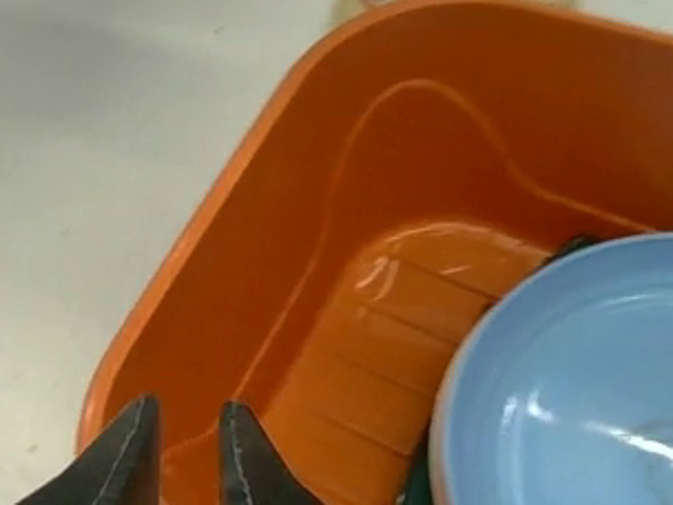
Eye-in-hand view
Hey, which is nearer the camera, the spot at pixel column 114, row 488 or the spot at pixel column 612, row 107?
Answer: spot at pixel column 114, row 488
Compare the spot at pixel column 275, row 207 with the spot at pixel column 91, row 406: which one is closer to the camera?
Answer: spot at pixel column 91, row 406
What is the depth value of the spot at pixel column 116, row 355, in centimeters? Number only.
Answer: 29.1
I want to know how far the spot at pixel column 612, row 107 is from the spot at pixel column 390, row 32. I need it in centimeters. Number only.
Answer: 9.7
I'd like to know which is nearer the camera: the spot at pixel column 390, row 32 or the spot at pixel column 1, row 364.
Answer: spot at pixel column 390, row 32
Could you work out the distance between the spot at pixel column 275, row 207 and the spot at pixel column 1, row 364, in centimeters? Number only.
Answer: 21.8
Can you measure the spot at pixel column 91, row 406 to the spot at pixel column 116, row 355, in centimeters? Number only.
Answer: 2.0
